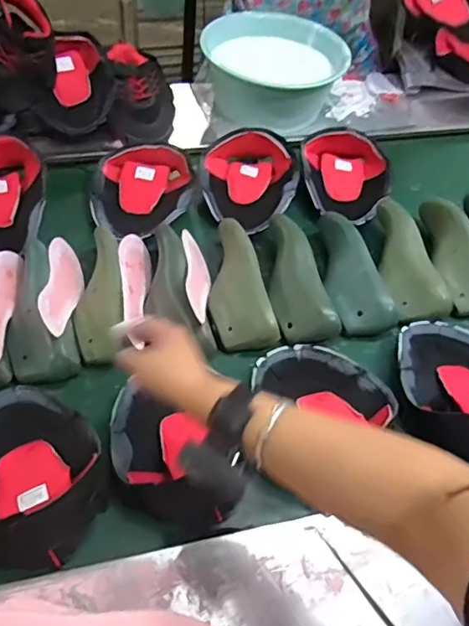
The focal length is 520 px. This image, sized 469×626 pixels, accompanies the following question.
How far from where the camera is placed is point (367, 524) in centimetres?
39.9

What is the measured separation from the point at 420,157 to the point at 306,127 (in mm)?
321

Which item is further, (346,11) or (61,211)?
(346,11)

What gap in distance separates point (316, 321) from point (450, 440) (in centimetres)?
26.4

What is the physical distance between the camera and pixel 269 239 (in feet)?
3.180

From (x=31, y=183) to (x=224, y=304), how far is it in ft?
1.451

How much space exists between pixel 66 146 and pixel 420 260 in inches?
28.00

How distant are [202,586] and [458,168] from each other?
1.166 meters

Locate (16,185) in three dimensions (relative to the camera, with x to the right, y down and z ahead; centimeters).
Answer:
(-39.3, -22.6, 95.8)

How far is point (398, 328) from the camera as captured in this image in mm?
862

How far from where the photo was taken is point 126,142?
1.066 m

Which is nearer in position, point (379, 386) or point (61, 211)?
point (379, 386)

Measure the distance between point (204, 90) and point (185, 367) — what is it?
36.03 inches

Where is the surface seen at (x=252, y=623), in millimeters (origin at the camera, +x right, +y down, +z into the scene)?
(20, 338, 543)

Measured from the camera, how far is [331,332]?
0.833m

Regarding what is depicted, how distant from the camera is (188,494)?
64.0 centimetres

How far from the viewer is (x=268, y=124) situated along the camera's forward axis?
1.209 metres

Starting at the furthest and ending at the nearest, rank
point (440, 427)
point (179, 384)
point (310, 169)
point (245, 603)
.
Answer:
point (310, 169), point (440, 427), point (245, 603), point (179, 384)

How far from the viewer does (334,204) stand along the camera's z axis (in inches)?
41.10

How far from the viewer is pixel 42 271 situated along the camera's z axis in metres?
0.783

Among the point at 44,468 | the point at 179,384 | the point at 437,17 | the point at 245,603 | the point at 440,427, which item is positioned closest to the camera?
the point at 179,384

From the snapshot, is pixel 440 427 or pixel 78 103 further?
pixel 78 103

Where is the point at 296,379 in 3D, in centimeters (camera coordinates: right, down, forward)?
(8.8, 9.6, 75.2)
